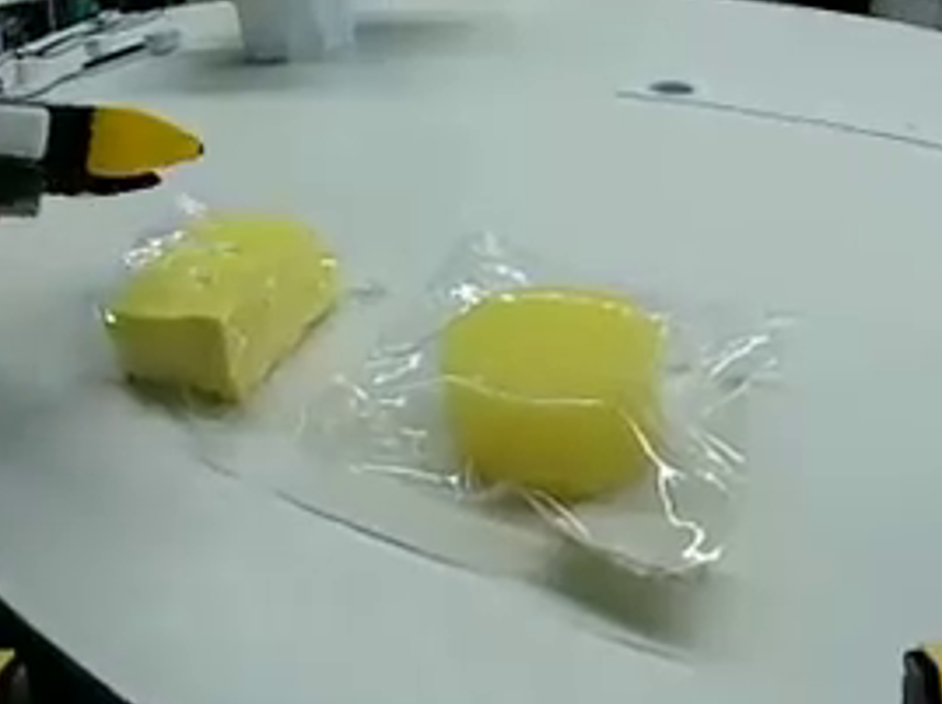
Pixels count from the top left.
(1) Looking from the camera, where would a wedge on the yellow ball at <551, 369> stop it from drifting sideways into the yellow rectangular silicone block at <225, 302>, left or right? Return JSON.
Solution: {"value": "left"}
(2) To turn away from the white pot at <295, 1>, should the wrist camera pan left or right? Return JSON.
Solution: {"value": "right"}
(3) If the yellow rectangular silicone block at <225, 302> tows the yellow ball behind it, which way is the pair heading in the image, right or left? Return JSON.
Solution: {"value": "left"}
